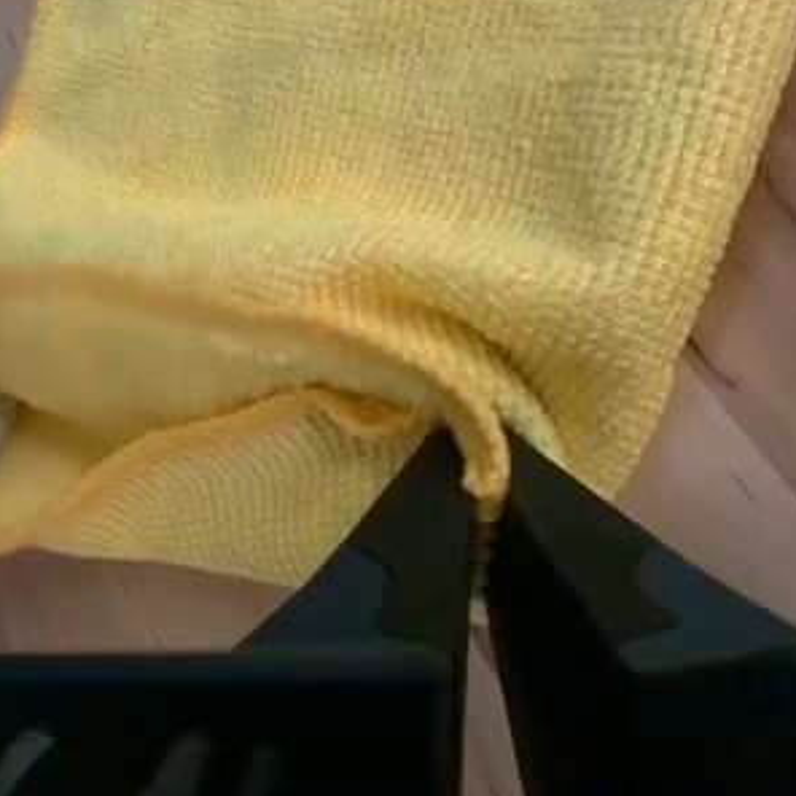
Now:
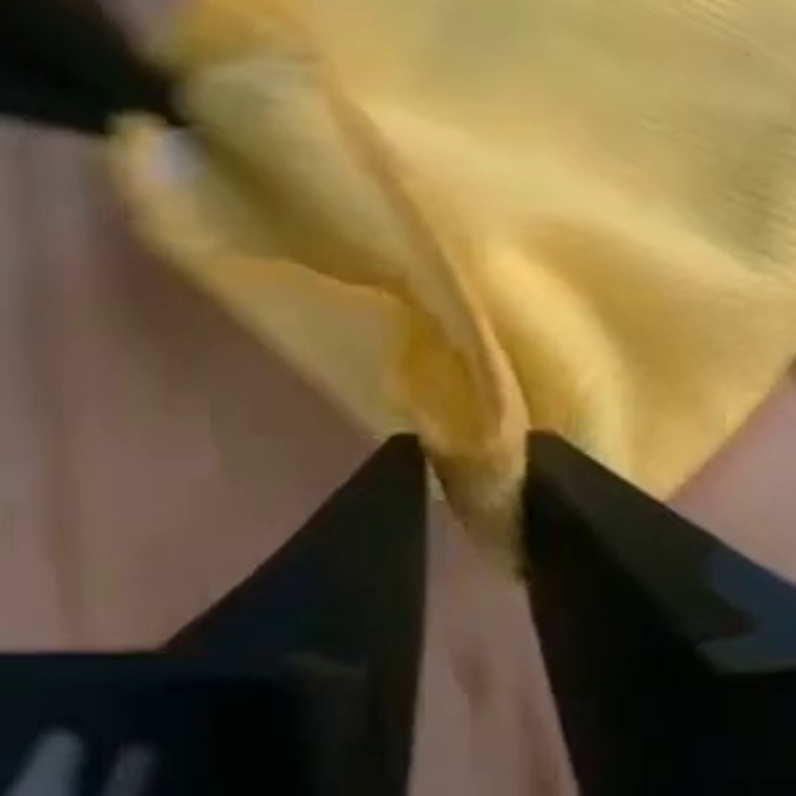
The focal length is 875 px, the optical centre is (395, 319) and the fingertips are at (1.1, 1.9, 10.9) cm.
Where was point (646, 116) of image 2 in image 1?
[442, 121]
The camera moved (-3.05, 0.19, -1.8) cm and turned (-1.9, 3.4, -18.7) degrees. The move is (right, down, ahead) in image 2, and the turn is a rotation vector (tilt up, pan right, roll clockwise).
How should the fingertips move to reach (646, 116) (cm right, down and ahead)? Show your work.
Same point in image 1: (442, 121)
Lens distortion: small
Corrected for the turn = (442, 121) rotated by (1.9, -3.4, 18.7) degrees = (457, 109)
Parallax in x = 457 - 646 = -189 px
Pixels from centre = 457 - 395 = 62 px
Depth = (focal length * move right - pixels from centre * move ahead) / parallax = (875 * (-3.05) - 62 * (-1.8)) / (-189) = (-2668.75 - (-111.6)) / (-189) = -2557.15 / (-189) = 13.5 cm
Right of the camera = (x - centre x) * depth / focal length = (646 - 395) * 13.5 / 875 = 3.9 cm
Down from the camera = (y - centre y) * depth / focal length = (116 - 319) * 13.5 / 875 = -3.1 cm
From the fingertips = (right, down, depth) - fingertips = (3.9, -3.1, 13.5) - (1.1, 1.9, 10.9) = (2.8, -5.0, 2.6) cm
If I closed now, would that point be between the fingertips? no
